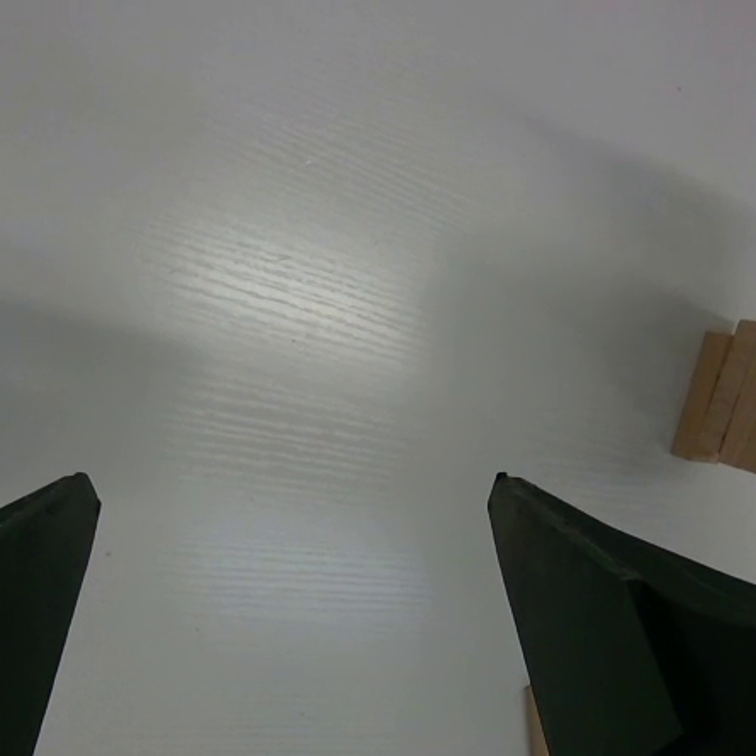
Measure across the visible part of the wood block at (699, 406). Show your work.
Actual size ≈ 7.3 cm
Endpoints: (693, 460), (709, 332)
Size in pixels = √((709 − 693)² + (460 − 332)²) = 129 px
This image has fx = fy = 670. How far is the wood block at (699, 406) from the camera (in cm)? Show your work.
Depth = focal length × actual size ÷ size in pixels = 670 × 7.3 ÷ 129 = 37.9 cm
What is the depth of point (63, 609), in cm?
13.3
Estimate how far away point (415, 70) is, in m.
0.276
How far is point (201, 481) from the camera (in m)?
0.283
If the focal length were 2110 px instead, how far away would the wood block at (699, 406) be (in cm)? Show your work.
Depth = focal length × actual size ÷ size in pixels = 2110 × 7.3 ÷ 129 = 119.4 cm
